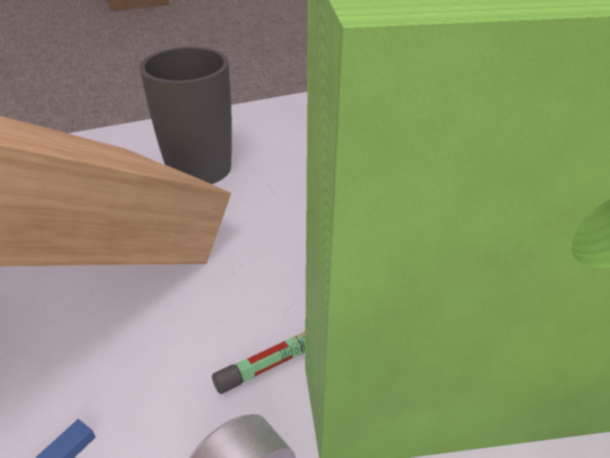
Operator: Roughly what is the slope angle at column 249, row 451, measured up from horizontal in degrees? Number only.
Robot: 8
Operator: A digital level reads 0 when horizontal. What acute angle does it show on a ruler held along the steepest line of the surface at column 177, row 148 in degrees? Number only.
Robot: 86
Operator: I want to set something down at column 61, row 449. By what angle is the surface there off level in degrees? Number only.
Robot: 1
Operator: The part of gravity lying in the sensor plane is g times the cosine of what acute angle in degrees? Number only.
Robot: 40
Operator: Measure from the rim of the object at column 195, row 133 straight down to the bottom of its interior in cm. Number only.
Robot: 7
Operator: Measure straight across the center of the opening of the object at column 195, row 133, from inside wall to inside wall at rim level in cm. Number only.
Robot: 5
